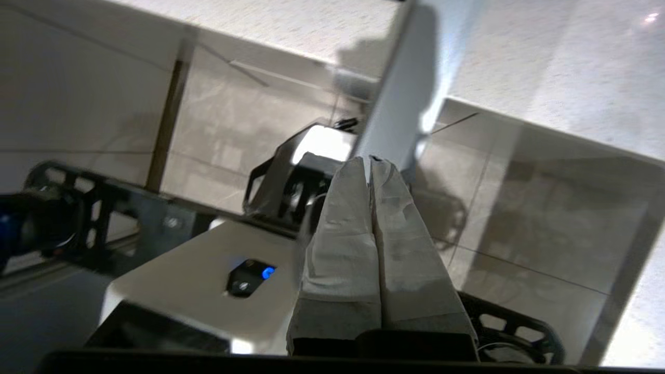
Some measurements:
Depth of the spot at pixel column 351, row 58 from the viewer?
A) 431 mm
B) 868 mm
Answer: A
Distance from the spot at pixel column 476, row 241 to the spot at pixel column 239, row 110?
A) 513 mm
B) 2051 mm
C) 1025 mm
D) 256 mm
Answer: C
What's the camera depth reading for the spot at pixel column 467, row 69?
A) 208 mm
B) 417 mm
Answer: B
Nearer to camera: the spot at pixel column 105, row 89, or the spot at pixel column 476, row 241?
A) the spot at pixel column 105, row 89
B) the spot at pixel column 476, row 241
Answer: A
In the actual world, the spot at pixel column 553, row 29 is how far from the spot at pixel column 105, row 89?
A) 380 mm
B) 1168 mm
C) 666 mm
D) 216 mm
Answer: B
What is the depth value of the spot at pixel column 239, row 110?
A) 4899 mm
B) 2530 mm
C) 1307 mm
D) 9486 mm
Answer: C
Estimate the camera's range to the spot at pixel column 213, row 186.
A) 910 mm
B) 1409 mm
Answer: B
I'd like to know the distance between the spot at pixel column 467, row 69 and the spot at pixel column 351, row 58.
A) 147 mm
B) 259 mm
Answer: A
